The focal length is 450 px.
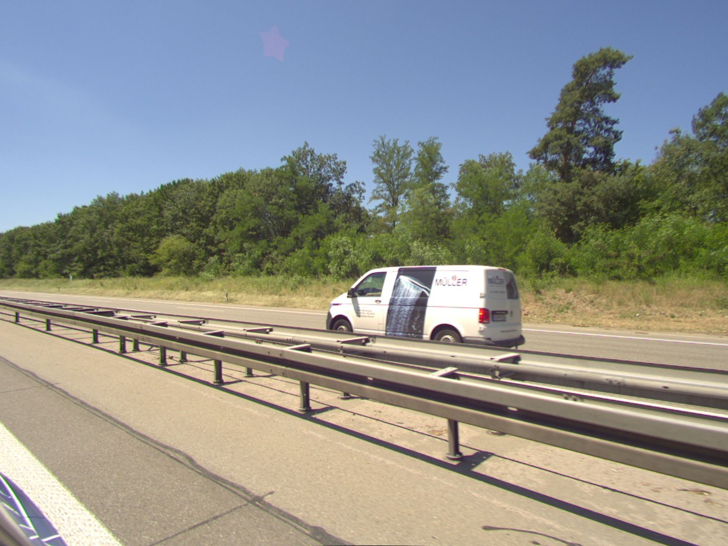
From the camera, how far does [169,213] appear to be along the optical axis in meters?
80.1

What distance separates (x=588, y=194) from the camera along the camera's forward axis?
28.9m

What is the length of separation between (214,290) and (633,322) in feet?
146

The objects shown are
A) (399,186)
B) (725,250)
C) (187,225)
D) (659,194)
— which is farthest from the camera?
(187,225)

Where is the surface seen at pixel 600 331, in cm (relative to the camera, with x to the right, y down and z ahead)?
(372, 88, 706)

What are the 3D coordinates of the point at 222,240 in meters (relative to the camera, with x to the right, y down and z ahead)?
(-21.84, -4.88, 70.58)

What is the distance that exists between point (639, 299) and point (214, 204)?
73.4 meters

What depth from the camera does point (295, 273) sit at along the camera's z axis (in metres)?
47.0

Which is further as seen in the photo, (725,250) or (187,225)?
(187,225)

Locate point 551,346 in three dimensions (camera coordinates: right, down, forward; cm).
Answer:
(314, 120, 753)

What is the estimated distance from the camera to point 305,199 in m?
63.9

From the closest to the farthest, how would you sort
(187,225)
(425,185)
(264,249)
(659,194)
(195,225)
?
1. (659,194)
2. (425,185)
3. (264,249)
4. (195,225)
5. (187,225)

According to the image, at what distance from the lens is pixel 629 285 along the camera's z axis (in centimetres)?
697

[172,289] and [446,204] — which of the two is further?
[172,289]

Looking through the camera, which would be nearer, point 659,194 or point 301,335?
point 301,335

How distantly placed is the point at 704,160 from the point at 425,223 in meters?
21.8

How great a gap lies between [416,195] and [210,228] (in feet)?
142

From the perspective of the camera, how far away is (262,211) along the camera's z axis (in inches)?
2702

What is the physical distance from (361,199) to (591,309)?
64944mm

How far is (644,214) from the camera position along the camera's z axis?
3160 cm

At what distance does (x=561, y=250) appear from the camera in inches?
1098

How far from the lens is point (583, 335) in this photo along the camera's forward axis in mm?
7250

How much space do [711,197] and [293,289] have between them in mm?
31756
